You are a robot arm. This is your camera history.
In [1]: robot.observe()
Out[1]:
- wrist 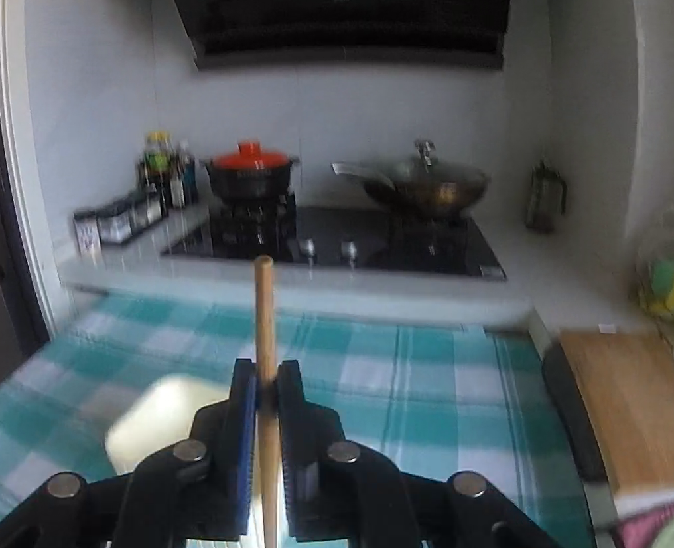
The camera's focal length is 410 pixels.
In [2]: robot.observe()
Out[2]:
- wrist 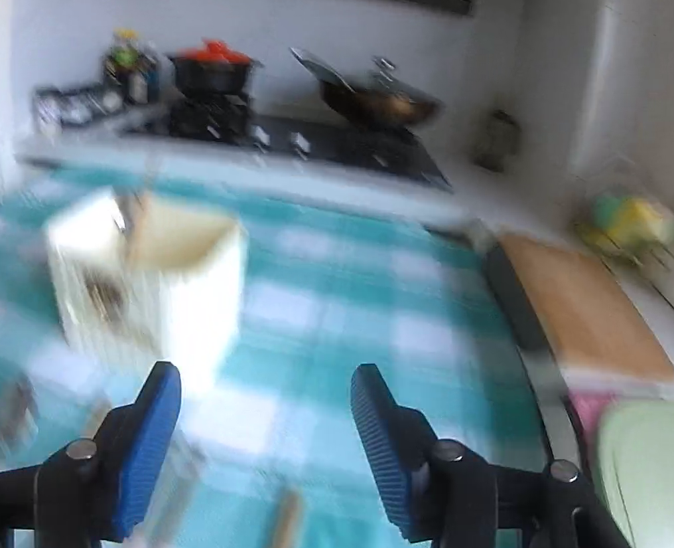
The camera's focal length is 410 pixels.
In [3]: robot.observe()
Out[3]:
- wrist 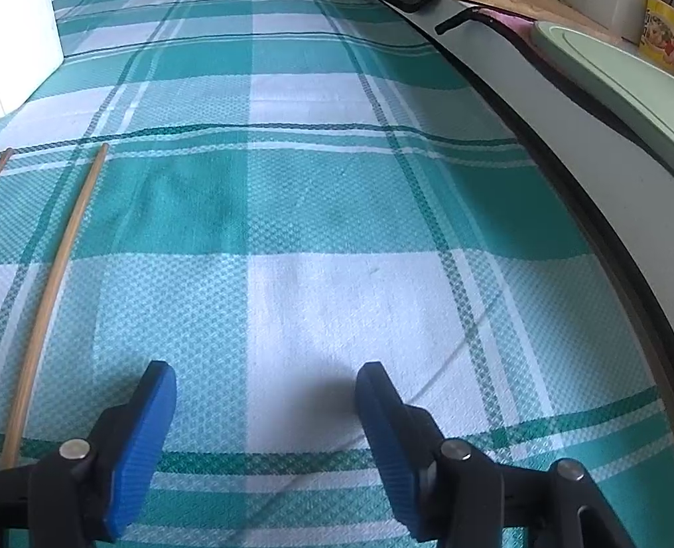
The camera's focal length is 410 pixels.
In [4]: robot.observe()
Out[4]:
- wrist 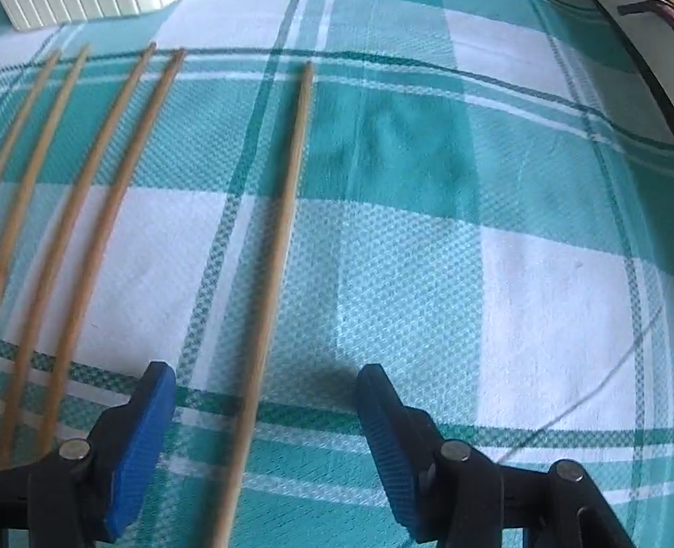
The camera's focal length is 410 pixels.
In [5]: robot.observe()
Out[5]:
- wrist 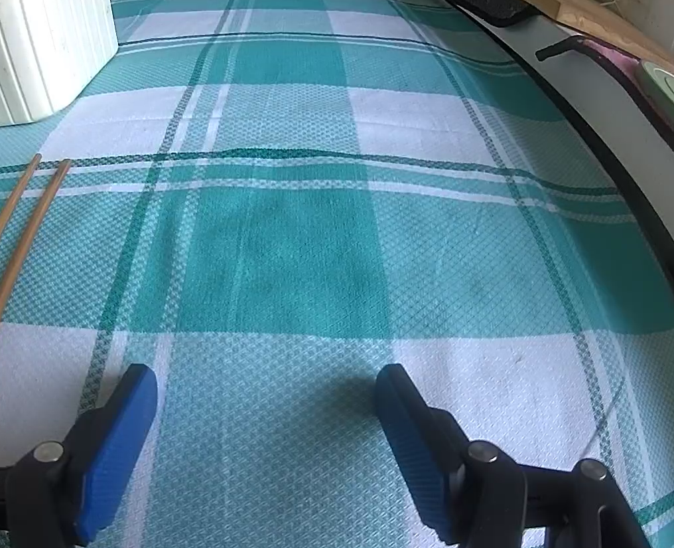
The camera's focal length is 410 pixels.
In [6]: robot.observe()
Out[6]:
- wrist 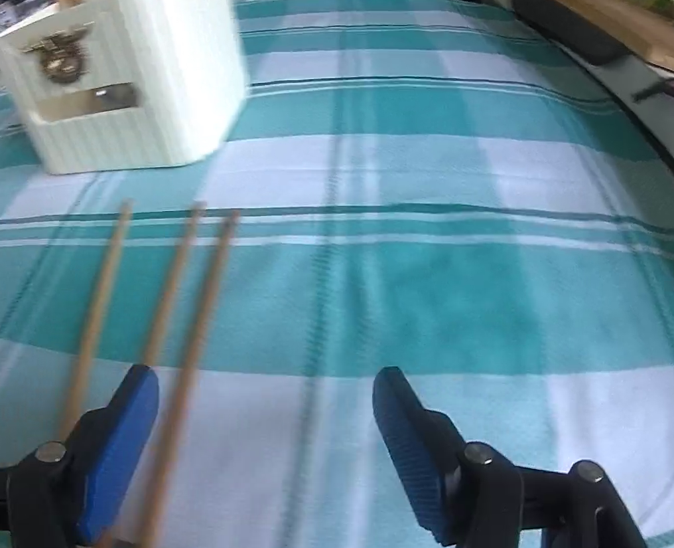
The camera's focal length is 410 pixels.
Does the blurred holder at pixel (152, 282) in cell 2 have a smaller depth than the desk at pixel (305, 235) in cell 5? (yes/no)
no
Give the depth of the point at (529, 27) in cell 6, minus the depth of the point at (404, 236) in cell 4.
294 mm
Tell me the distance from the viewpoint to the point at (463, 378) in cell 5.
~129 mm
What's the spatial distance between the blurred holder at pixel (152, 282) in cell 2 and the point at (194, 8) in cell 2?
~1177 mm
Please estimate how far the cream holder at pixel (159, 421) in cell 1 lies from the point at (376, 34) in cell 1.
~1009 mm
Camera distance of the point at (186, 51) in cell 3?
~285 mm
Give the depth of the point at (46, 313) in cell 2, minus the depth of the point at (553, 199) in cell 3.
165 mm
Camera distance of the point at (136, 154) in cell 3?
~189 mm
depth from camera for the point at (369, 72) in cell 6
~334 mm
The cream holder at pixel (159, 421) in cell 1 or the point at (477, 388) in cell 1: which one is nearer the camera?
the cream holder at pixel (159, 421) in cell 1
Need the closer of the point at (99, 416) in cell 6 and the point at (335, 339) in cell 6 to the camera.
the point at (99, 416) in cell 6
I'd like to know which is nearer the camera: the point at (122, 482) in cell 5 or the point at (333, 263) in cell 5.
the point at (122, 482) in cell 5
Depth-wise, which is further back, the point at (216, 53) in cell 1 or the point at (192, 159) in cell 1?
the point at (192, 159) in cell 1
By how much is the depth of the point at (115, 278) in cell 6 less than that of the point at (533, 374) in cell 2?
237 mm
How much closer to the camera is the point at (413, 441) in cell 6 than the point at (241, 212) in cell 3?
81 mm
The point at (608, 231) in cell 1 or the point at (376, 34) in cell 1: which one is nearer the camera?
the point at (608, 231) in cell 1
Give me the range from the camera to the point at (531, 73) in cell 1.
~1016 mm
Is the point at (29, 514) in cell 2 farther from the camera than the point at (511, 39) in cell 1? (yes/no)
no
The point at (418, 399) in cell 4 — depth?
~127 mm
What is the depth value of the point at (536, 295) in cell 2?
~480 mm
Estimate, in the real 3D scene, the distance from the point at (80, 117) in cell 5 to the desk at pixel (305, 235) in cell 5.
~165 mm
